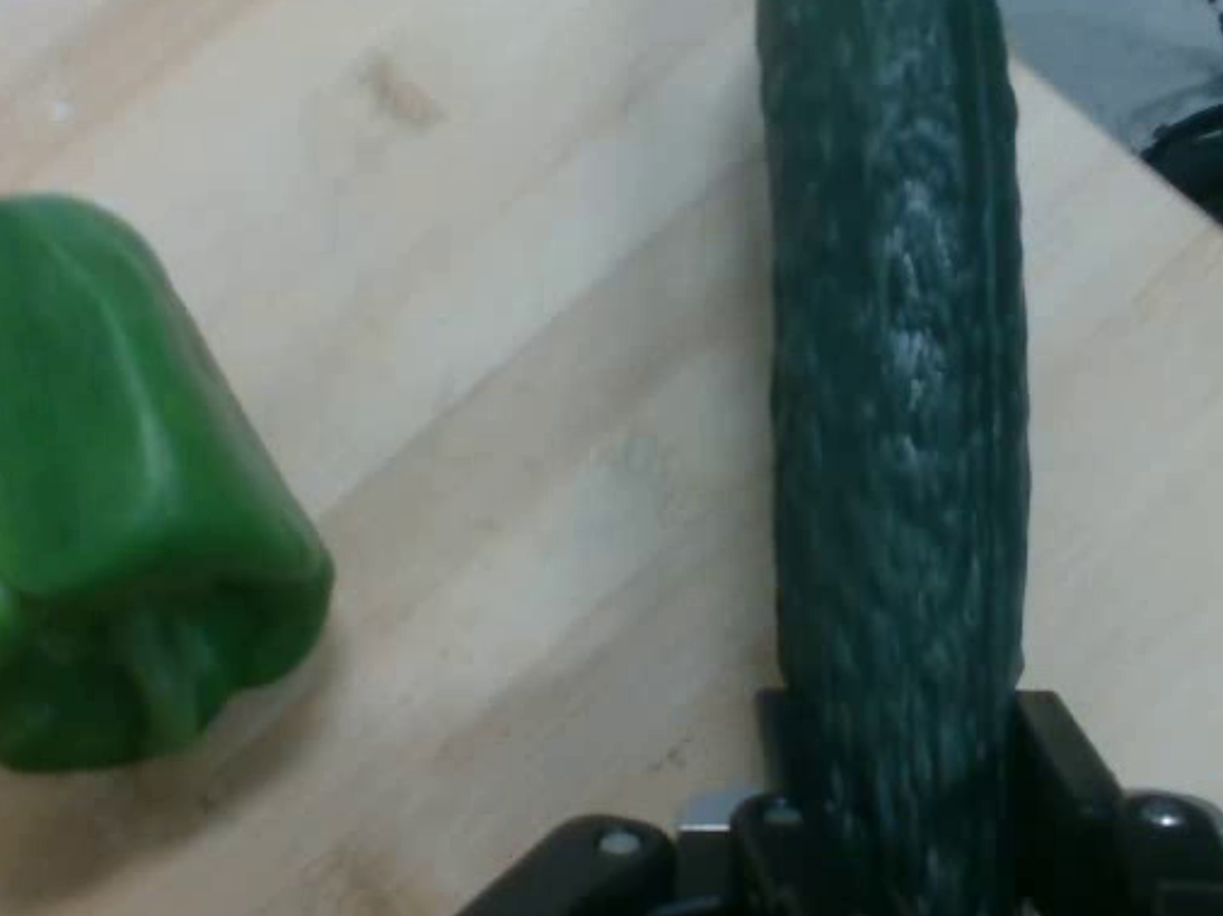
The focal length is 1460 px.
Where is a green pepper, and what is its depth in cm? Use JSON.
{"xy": [85, 499], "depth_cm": 20.3}
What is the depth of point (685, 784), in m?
0.25
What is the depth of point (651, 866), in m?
0.13
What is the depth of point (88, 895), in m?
0.25
